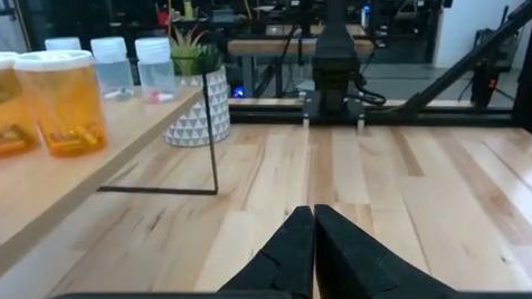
<question>open gripper how much for the white bottle at pixel (155, 66)? Round it.</question>
<answer>3 cm</answer>
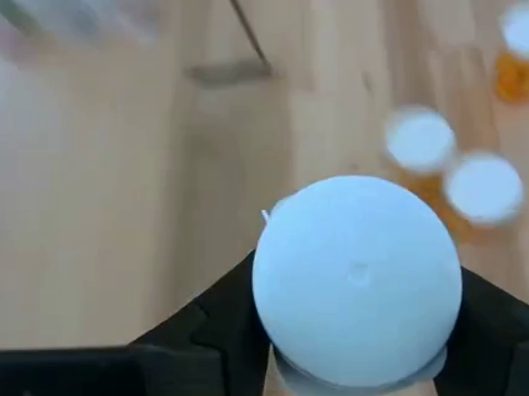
<question>open gripper how much for the white cap at pixel (485, 195)? Round it.</question>
<answer>5 cm</answer>
